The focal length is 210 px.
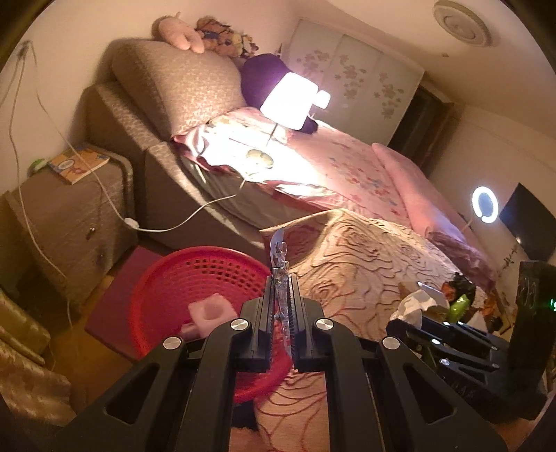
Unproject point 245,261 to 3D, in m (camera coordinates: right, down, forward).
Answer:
(-0.046, 0.043, 0.306)

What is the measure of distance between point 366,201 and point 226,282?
2.395ft

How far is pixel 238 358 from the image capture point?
6.6cm

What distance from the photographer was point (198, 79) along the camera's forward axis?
2.461ft

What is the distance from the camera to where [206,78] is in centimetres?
80.7

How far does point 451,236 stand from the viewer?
2.410ft

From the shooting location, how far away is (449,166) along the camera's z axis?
2495mm

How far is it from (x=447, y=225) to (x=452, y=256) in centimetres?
14.8

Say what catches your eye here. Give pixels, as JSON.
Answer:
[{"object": "white cable", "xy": [187, 220]}]

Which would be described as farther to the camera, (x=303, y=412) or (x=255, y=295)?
(x=255, y=295)

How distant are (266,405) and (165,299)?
192mm

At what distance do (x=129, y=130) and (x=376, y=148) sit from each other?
6.766 ft

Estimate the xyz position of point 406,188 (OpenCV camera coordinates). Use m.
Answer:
(0.738, -0.250, 1.064)

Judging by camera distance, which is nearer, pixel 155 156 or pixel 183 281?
pixel 183 281

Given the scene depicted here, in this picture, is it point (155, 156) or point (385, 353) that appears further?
point (155, 156)

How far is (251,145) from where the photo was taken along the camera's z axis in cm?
86.4

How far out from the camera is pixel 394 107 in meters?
2.751

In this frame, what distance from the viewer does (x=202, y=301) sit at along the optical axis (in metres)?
0.322
